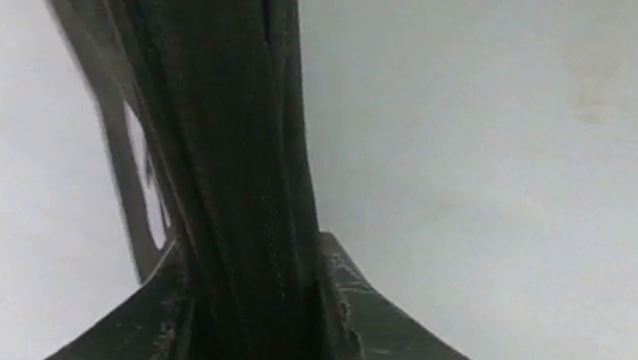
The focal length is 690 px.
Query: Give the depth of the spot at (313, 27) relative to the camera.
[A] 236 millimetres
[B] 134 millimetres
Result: [A]
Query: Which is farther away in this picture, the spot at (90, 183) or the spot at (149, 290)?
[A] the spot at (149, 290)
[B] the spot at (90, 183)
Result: [B]
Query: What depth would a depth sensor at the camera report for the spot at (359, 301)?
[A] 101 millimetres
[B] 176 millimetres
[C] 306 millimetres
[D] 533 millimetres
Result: [A]
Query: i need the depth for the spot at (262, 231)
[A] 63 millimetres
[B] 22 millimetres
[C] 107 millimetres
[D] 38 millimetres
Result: [C]
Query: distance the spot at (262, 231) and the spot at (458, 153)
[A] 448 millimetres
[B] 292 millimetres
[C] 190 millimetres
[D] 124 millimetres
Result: [D]
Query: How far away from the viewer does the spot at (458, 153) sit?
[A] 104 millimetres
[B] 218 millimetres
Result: [B]
